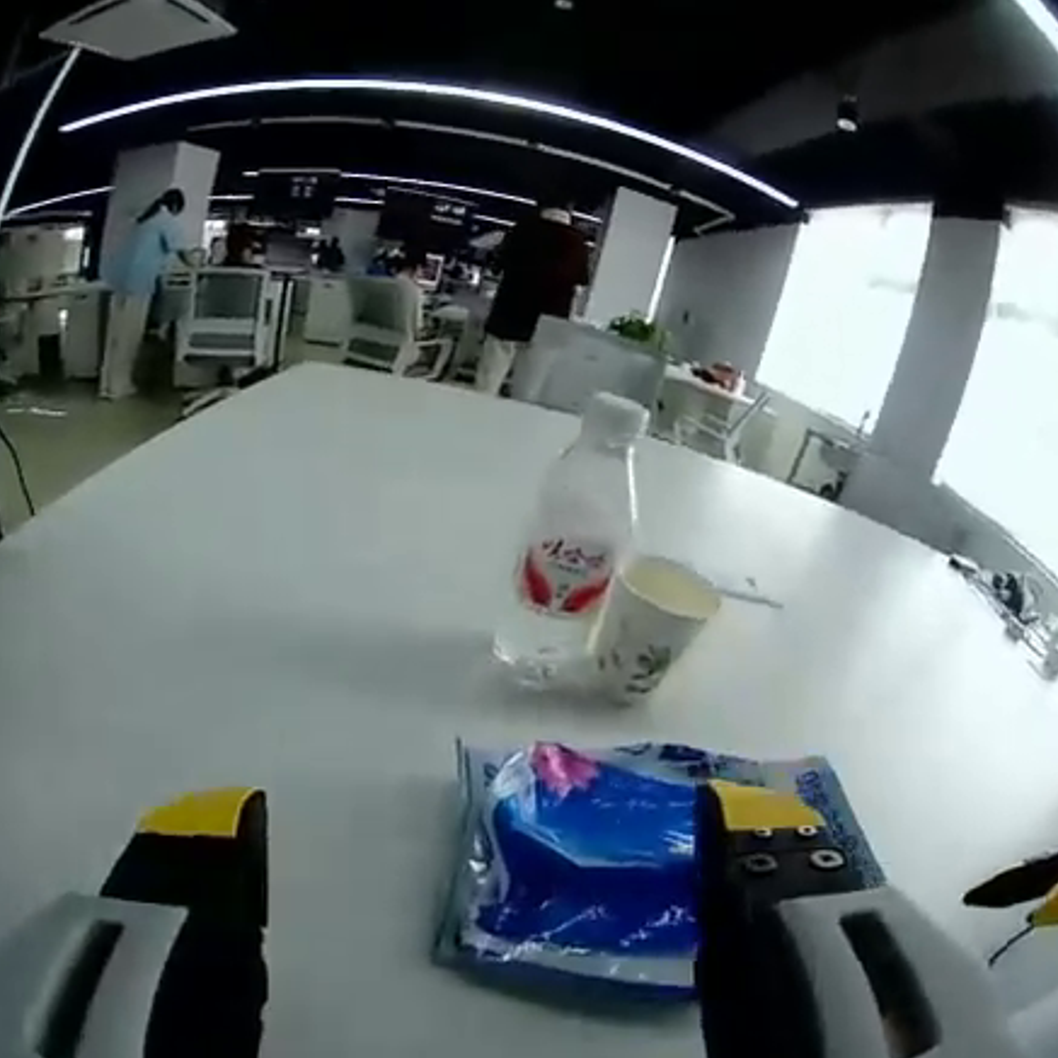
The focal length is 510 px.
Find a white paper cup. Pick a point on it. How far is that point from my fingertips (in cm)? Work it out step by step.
Where the fingertips would meet: at (472, 765), depth ≈ 12.4 cm
White paper cup: at (628, 652), depth ≈ 29.3 cm
Forward = object depth - fingertip depth = 29.3 - 12.4 = 16.9 cm
Right of the fingertips ≈ 8.9 cm
Down from the fingertips ≈ -0.1 cm
Total distance = √(forward² + right² + down²) = √(16.9² + 8.9² + (-0.1)²) = 19.1 cm
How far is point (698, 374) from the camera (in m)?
3.312
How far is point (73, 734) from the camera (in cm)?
19.1
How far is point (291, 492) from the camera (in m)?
0.459
